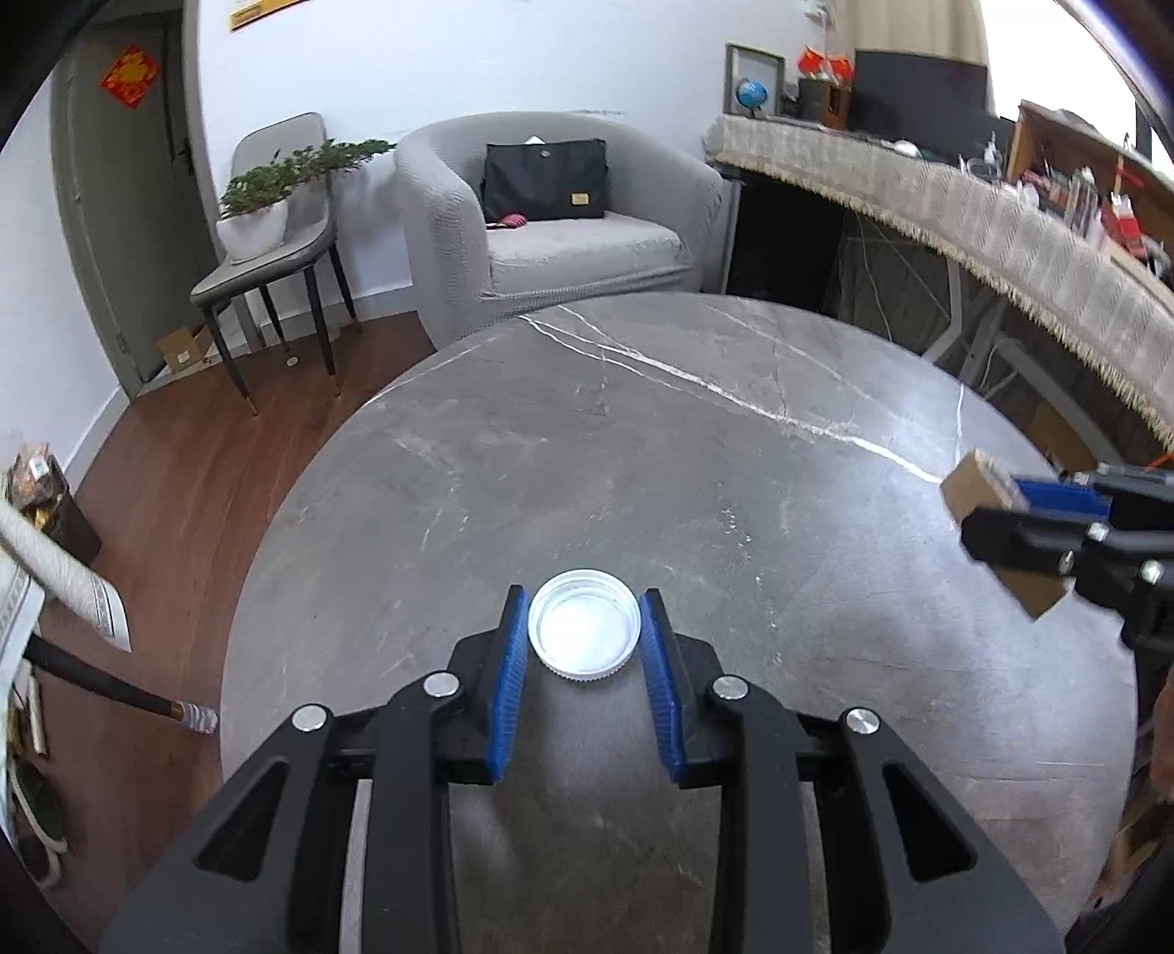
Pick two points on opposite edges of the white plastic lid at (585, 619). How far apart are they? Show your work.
True size ≈ 3.3 cm
Opposite edges: (585, 569), (585, 682)
Size in the image = 682 - 569 = 113 px
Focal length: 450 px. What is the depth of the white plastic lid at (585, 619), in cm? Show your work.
Distance = focal length * true size / size in the image = 450 * 3.3 / 113 = 13.1 cm
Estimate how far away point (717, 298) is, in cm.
31.5
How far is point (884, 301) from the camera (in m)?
1.182
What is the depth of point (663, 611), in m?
0.110
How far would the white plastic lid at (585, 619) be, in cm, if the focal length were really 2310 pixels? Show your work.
Distance = focal length * true size / size in the image = 2310 * 3.3 / 113 = 67.5 cm
